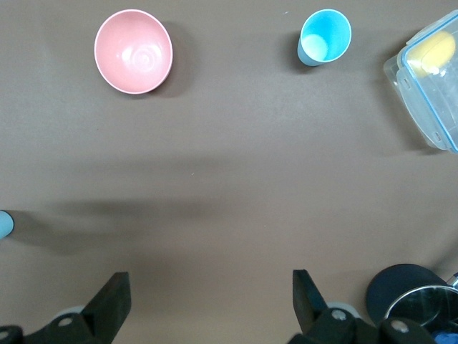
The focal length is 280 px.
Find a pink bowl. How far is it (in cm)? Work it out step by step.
Position in the image: (132, 46)
Edge pixels: (94, 51), (172, 51)
Size in pixels = 172 − 94 = 78 px
Actual size ≈ 13.1 cm
Depth = focal length × actual size / size in pixels = 280 × 13.1 / 78 = 47.0 cm
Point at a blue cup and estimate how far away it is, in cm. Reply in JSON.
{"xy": [325, 39], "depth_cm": 48.6}
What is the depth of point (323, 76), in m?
0.503
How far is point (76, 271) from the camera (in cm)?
59.5
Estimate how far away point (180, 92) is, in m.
0.520
